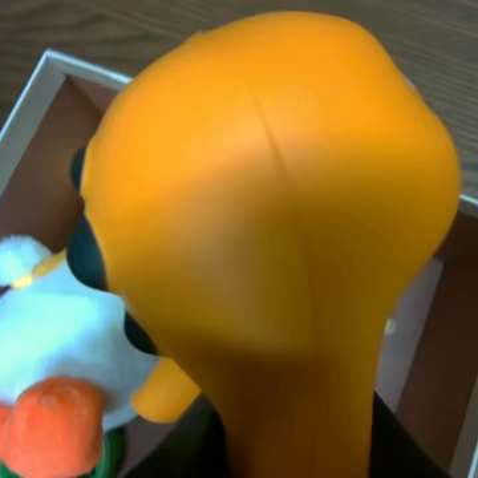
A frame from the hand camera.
In the gripper's forward direction, the gap from the tips to the plush duck at [52, 367] measures 0.050 m.
In the gripper's forward direction, the gap from the tips to the box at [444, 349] measures 0.078 m.
Right now, the orange toy at [270, 183] is 0.055 m from the gripper tips.
